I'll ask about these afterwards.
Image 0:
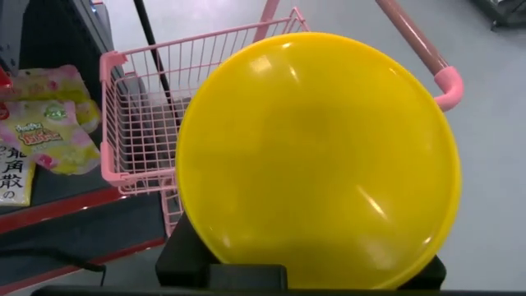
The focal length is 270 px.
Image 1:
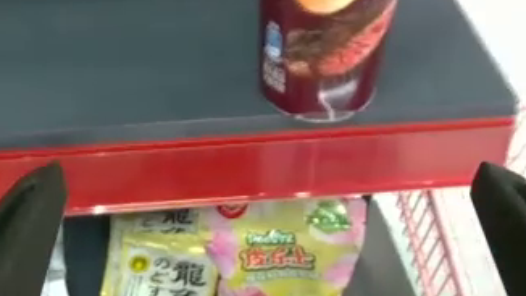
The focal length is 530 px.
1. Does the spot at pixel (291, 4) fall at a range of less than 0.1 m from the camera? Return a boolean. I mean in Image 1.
false
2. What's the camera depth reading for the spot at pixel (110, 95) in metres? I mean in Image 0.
approx. 0.567 m
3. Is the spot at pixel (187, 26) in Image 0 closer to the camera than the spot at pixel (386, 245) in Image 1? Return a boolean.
false
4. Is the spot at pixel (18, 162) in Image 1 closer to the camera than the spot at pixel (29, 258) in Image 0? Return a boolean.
true
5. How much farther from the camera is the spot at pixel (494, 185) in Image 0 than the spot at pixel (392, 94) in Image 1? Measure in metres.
1.186 m
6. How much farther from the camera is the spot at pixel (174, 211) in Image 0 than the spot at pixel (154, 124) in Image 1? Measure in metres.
0.773 m
